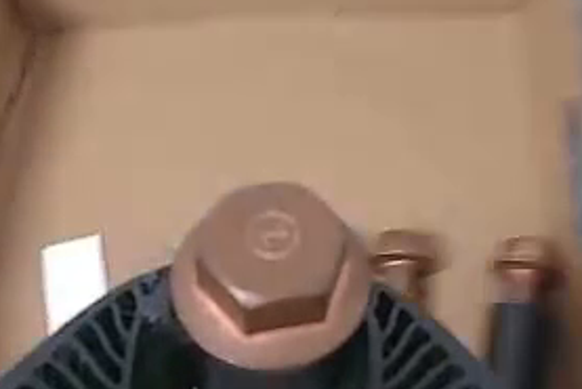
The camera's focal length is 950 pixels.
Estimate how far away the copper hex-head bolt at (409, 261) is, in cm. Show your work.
Real size ≈ 1.9 cm
Edge pixels: (374, 245), (432, 272)
Apparent size = sqrt((432 - 374)^2 + (272 - 245)^2) = 64 px
Depth = focal length * real size / apparent size = 950 * 1.9 / 64 = 28.2 cm
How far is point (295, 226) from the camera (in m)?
0.114
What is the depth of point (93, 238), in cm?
31.4
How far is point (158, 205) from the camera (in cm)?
31.9
